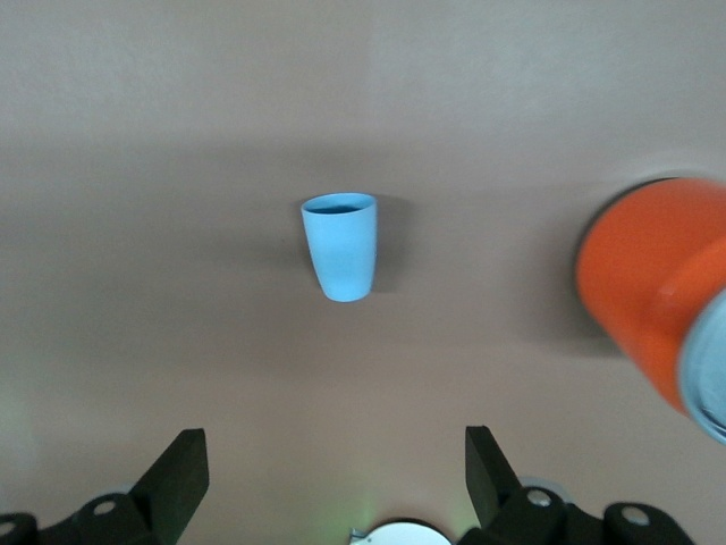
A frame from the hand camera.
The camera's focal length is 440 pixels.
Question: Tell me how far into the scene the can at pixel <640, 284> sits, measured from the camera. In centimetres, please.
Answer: 35.5

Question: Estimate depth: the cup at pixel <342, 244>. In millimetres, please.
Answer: 440

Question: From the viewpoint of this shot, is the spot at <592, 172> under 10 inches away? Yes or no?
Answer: no

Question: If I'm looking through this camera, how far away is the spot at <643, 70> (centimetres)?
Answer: 40.6

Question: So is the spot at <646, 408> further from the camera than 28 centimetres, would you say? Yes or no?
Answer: yes

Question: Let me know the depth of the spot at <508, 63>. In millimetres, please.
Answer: 417

